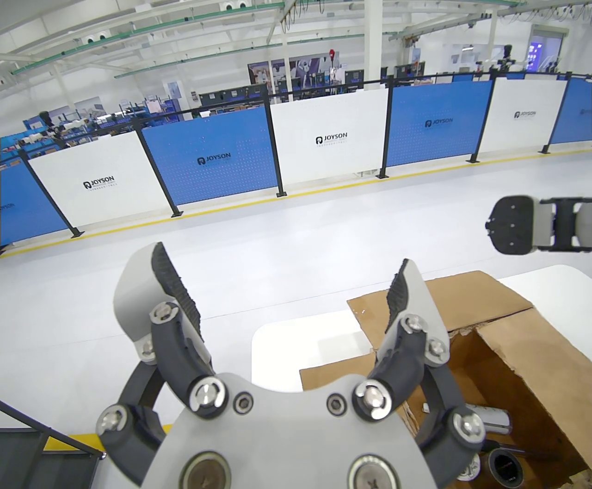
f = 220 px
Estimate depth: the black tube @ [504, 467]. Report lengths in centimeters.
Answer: 26 centimeters.
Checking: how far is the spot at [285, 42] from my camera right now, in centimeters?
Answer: 407 centimeters.
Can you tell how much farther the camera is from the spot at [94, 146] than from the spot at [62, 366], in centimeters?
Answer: 109 centimeters.
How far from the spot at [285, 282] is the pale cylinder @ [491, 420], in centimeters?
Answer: 138 centimeters.
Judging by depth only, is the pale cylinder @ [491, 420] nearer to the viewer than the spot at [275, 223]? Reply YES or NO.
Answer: YES.
